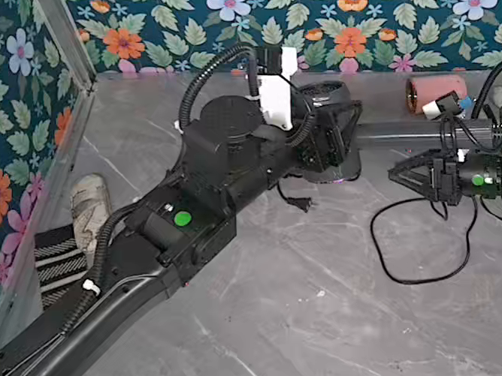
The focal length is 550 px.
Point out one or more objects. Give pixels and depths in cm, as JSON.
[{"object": "black white striped sock", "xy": [49, 254], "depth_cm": 95.0}, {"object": "rolled beige cloth bundle", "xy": [89, 197], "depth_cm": 99.1}]
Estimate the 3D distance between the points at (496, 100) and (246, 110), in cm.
76.4
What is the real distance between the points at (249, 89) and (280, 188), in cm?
49.1
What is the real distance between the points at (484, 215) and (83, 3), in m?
0.896
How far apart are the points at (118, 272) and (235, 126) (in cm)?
16.0
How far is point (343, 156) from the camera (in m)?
0.610
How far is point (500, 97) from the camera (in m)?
1.138
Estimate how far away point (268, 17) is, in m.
1.157
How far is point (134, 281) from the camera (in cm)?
46.7
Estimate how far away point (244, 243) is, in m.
0.975
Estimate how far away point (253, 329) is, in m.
0.879
